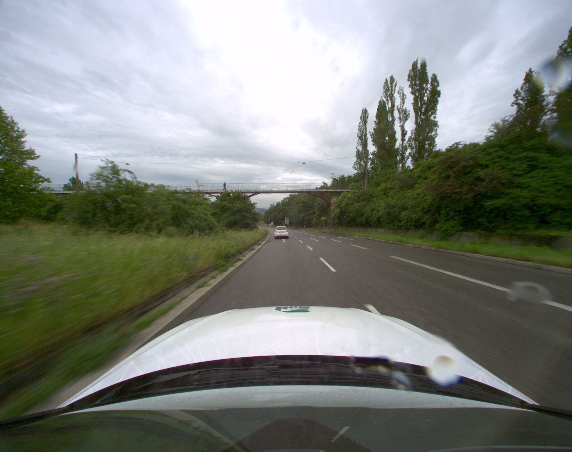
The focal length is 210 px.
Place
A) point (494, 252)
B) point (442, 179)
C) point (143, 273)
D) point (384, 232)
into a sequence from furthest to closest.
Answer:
point (384, 232) > point (442, 179) > point (494, 252) > point (143, 273)

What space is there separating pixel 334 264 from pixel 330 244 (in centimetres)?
836

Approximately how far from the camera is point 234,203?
2115 centimetres

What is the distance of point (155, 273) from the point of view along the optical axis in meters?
4.32

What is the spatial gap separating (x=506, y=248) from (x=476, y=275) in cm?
434

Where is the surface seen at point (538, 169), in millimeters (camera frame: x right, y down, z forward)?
(12036, -2656, 10378)

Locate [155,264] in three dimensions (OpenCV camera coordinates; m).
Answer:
(-2.95, 0.86, 4.70)

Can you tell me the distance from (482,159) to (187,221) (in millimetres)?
16789

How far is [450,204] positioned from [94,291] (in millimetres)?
16772

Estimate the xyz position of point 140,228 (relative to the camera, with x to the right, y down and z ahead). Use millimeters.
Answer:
(-6708, 176, 9613)

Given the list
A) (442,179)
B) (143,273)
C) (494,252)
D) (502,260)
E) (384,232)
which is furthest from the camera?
(384,232)

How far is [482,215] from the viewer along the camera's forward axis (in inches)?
468

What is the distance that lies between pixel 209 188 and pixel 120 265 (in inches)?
1457

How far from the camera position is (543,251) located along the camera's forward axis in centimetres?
783

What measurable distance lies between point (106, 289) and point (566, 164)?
16.8 metres

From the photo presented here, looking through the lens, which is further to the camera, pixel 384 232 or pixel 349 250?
pixel 384 232

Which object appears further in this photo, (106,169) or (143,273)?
(106,169)

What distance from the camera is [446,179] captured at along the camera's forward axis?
1291 centimetres

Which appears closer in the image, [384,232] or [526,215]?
[526,215]

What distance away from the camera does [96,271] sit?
11.7 feet

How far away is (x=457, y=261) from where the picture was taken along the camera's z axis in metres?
8.21

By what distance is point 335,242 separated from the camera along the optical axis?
59.4ft

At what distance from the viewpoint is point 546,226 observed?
946cm
